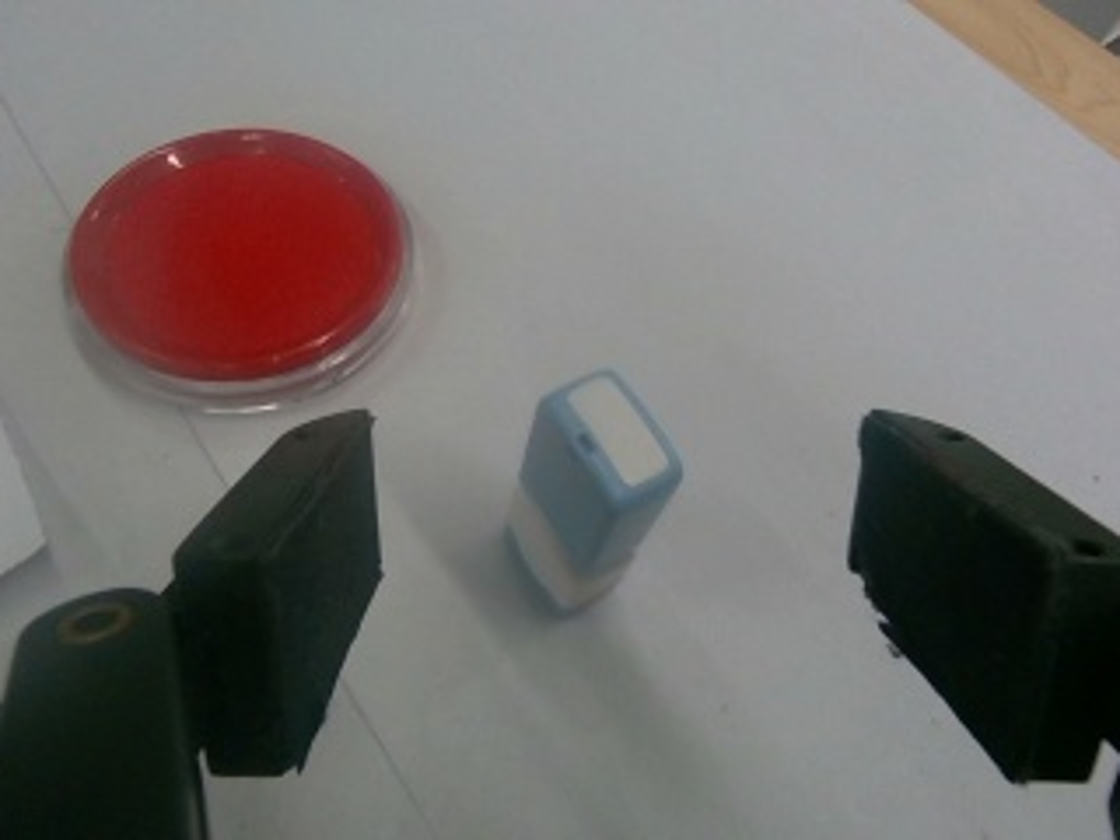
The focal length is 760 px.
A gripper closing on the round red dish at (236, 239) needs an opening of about 8 centimeters.
